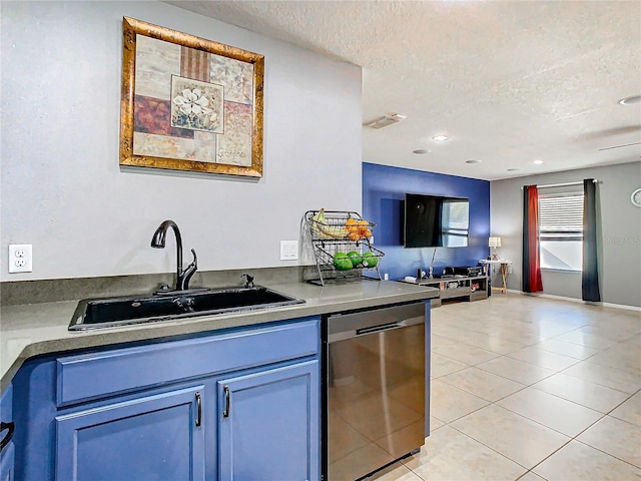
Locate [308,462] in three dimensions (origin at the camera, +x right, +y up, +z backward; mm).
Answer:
(-50, -958, -1450)

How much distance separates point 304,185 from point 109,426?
1508mm

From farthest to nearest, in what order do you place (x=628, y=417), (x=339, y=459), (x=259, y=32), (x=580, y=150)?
1. (x=580, y=150)
2. (x=628, y=417)
3. (x=259, y=32)
4. (x=339, y=459)

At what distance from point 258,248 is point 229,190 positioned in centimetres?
36

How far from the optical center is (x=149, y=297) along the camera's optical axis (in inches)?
61.3

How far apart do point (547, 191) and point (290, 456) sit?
7.15m

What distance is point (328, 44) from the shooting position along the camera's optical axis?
2023 millimetres

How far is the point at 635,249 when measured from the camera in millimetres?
5473

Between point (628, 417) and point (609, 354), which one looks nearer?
point (628, 417)

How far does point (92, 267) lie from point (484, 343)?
3.90 metres

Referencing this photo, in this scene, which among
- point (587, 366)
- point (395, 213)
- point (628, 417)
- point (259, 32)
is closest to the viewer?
point (259, 32)

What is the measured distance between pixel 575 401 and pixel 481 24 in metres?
2.69

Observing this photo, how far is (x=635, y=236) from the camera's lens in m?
5.48

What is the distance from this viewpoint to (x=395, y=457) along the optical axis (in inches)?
68.6

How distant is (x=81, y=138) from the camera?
1521 millimetres

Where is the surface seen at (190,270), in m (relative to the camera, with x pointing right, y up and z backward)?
(-0.65, -0.15, -1.68)

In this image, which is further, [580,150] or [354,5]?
[580,150]

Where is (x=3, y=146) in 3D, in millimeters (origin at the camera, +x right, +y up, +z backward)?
(-1294, 382, -1371)

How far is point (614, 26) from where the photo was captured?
1866 millimetres

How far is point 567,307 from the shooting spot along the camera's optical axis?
5730 millimetres

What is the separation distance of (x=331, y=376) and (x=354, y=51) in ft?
6.22

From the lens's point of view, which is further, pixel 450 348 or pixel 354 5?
pixel 450 348

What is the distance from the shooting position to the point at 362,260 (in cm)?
210
